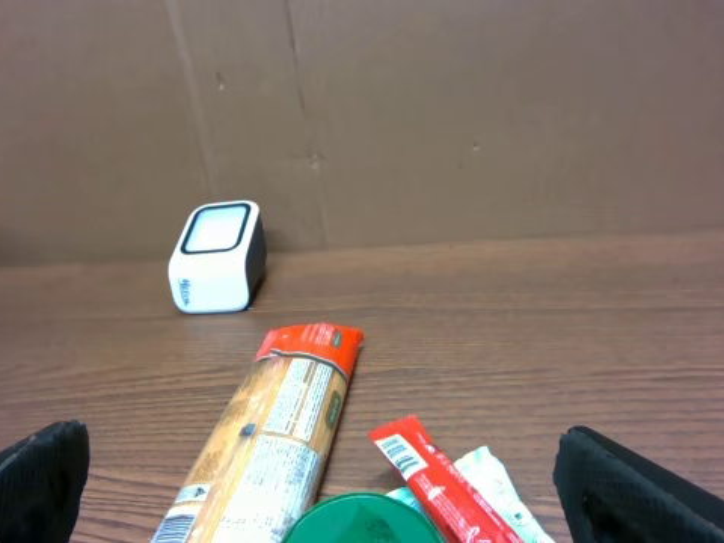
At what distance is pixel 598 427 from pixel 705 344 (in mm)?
135

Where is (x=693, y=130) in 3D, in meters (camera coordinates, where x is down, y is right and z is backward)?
(-0.147, 0.342, -0.531)

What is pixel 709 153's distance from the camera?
1.766 feet

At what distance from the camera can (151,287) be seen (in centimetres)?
61.1

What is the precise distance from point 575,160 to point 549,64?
0.109 meters

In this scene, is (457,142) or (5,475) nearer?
(5,475)

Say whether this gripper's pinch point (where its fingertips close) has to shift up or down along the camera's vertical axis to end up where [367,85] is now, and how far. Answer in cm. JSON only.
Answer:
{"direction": "up", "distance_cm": 24.7}

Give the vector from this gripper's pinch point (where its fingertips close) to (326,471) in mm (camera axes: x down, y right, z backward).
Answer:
(97, -16, -225)

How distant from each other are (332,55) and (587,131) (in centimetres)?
29.2

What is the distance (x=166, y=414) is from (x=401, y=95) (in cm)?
41.2

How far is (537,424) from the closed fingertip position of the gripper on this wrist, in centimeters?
28.2

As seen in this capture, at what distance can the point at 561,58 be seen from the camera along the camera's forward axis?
0.517 metres

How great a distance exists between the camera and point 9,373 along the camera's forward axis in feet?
1.523

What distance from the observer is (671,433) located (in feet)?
1.050

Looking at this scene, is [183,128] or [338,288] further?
[183,128]

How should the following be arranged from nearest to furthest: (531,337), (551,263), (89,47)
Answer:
(531,337) < (551,263) < (89,47)

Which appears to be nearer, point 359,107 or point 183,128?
point 359,107

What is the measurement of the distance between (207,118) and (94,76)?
162mm

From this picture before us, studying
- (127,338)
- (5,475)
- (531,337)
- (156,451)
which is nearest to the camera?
(5,475)

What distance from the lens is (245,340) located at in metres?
0.474

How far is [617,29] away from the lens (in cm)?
49.8

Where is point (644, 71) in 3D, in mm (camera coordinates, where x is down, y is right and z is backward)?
(-202, 284, -513)

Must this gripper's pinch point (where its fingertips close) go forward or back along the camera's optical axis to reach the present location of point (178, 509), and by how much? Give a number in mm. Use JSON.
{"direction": "forward", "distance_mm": 174}

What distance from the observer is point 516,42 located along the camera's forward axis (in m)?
0.517

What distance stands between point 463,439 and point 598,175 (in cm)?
37.4

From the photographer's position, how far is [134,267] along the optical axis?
0.678m

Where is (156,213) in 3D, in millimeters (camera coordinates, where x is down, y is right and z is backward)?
(-83, -297, -681)
